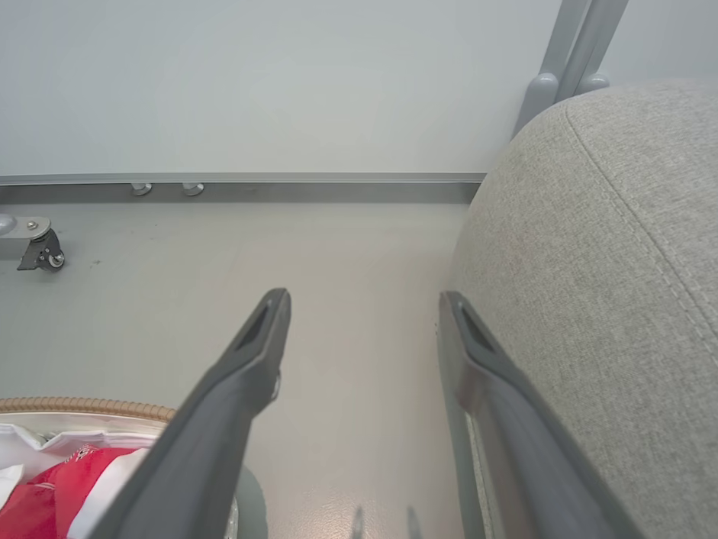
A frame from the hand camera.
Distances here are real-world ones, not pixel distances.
The spot at (685, 285) and the spot at (387, 253): distance? Use a full sentence.
Answer: The segment joining the spot at (685, 285) and the spot at (387, 253) has a length of 45.2 centimetres.
Tell me how far it is between the spot at (227, 37) and the spot at (105, 94). Use a full sentence.
Answer: Going straight from the spot at (227, 37) to the spot at (105, 94) covers 20.3 centimetres.
Find the real distance, not the image one, between the spot at (69, 162) and the spot at (594, 314). Use a full sentence.
Answer: The real-world distance between the spot at (69, 162) and the spot at (594, 314) is approximately 74.3 centimetres.
Which one is more distant from the lens: the spot at (227, 37) or the spot at (346, 151)? Use a full sentence.
Answer: Of the two, the spot at (227, 37) and the spot at (346, 151), the farther is the spot at (346, 151).
